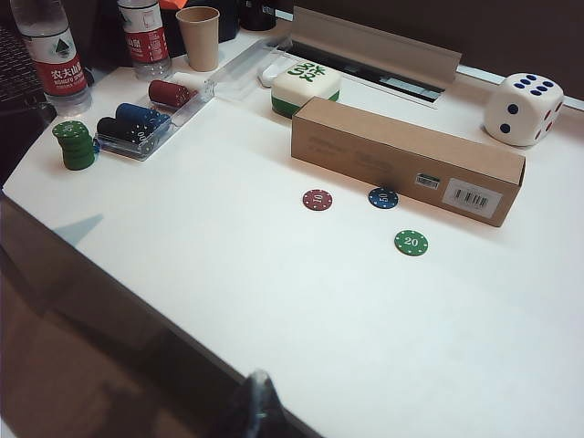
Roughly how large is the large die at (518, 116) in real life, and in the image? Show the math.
True size ≈ 10.8 cm
Endpoints: (506, 142), (539, 75)
Size in pixels = √((539 − 506)² + (142 − 75)²) = 75 px
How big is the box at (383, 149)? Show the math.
True size ≈ 28.9 cm
Endpoints: (293, 119), (516, 194)
Size in pixels = √((516 − 293)² + (194 − 119)²) = 235 px
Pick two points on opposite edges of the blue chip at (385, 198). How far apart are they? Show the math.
True size ≈ 3.7 cm
Endpoints: (369, 198), (397, 198)
Size in pixels = 397 − 369 = 28 px
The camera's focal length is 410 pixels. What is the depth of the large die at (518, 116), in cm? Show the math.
Depth = focal length × true size / size in pixels = 410 × 10.8 / 75 = 59.0 cm
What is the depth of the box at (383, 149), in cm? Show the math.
Depth = focal length × true size / size in pixels = 410 × 28.9 / 235 = 50.4 cm
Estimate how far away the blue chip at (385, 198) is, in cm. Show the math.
Depth = focal length × true size / size in pixels = 410 × 3.7 / 28 = 54.2 cm
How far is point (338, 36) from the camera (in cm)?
85.1
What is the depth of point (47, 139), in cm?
61.5
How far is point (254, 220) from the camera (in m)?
0.510
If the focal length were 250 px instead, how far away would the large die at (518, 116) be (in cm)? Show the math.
Depth = focal length × true size / size in pixels = 250 × 10.8 / 75 = 36.0 cm
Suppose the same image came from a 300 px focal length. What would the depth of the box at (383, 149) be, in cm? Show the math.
Depth = focal length × true size / size in pixels = 300 × 28.9 / 235 = 36.9 cm
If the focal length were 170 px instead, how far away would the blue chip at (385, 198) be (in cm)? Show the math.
Depth = focal length × true size / size in pixels = 170 × 3.7 / 28 = 22.5 cm
